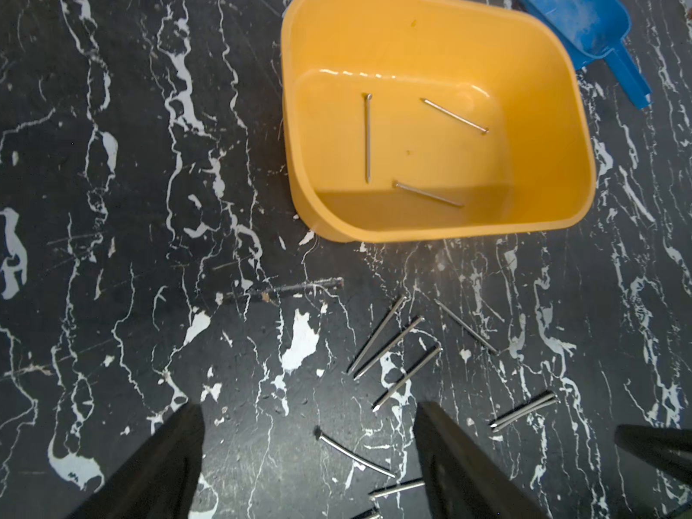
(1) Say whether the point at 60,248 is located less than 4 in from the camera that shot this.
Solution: No.
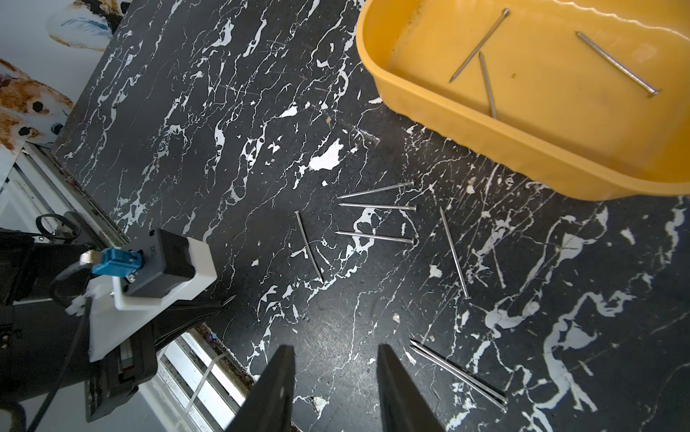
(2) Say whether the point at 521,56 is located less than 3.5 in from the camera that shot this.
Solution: No.
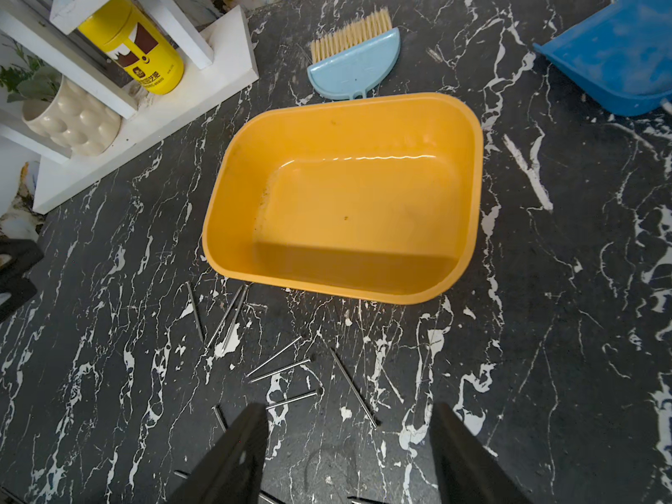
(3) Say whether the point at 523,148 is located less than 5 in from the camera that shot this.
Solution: No.
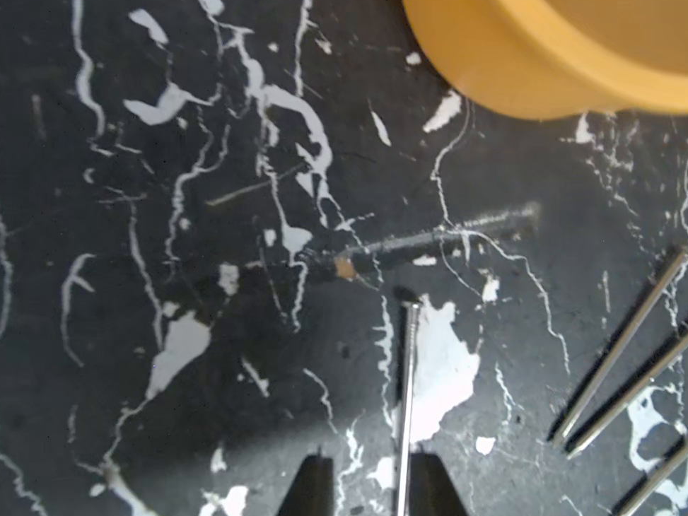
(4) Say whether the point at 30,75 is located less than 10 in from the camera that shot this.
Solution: Yes.
